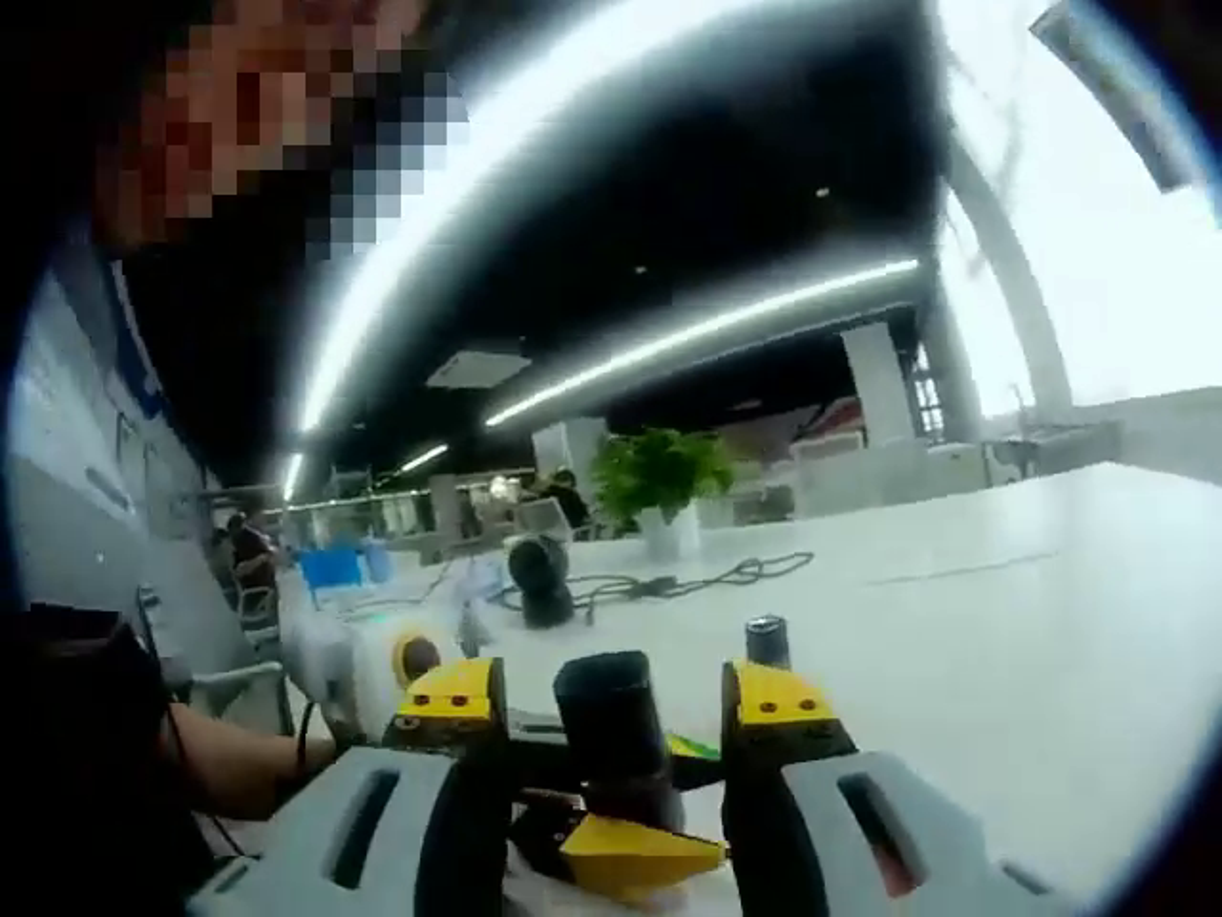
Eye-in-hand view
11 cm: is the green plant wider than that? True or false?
true
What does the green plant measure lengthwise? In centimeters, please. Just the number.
30.5
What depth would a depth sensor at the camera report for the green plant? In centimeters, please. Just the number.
87.3
